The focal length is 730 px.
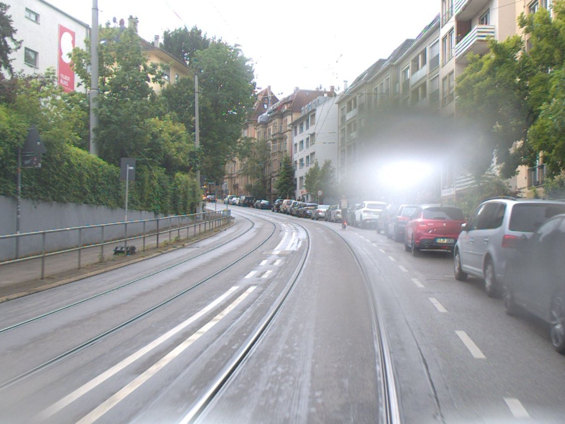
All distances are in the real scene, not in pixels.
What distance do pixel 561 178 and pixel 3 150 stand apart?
1944cm

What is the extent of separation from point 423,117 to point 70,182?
47126 millimetres

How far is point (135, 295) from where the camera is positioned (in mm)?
12852

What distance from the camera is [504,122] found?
68.7ft

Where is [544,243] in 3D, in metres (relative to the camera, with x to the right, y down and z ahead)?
(3.41, 0.39, 9.27)

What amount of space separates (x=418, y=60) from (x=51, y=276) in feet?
189

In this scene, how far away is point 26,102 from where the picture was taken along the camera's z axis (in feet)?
67.0

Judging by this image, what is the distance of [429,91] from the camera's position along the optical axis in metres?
62.6

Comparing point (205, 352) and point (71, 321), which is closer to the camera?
point (205, 352)

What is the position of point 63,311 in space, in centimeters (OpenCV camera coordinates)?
(-313, 136, 1068)

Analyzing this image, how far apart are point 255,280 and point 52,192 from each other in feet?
30.7

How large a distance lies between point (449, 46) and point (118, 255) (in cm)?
3502

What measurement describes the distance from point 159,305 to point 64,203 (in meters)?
12.2

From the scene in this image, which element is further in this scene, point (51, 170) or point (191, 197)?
point (191, 197)

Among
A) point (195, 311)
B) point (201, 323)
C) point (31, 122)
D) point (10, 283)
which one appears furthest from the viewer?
point (31, 122)

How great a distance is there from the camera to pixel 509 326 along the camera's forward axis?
9.13 meters

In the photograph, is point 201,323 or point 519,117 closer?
point 201,323

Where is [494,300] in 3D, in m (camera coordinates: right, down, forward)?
(3.40, 1.35, 11.47)

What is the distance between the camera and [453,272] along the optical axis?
16.2m

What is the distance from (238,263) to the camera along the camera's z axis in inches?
726

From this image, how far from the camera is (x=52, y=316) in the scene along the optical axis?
10506mm

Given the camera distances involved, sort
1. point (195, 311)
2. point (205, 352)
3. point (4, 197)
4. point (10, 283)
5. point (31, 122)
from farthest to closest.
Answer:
point (31, 122) → point (4, 197) → point (10, 283) → point (195, 311) → point (205, 352)

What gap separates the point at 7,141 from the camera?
18361mm
